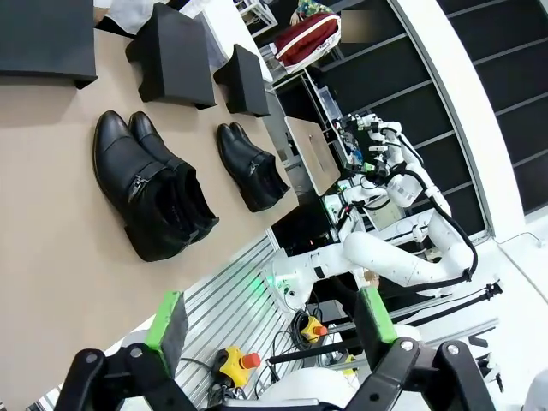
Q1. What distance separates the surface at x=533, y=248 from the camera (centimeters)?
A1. 321.4 cm

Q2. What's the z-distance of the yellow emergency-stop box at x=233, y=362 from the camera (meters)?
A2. 0.675 m

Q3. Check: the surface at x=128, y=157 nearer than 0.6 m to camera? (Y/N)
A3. Y

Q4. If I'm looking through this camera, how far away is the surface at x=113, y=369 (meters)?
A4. 0.090 m

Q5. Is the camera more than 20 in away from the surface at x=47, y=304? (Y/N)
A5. N

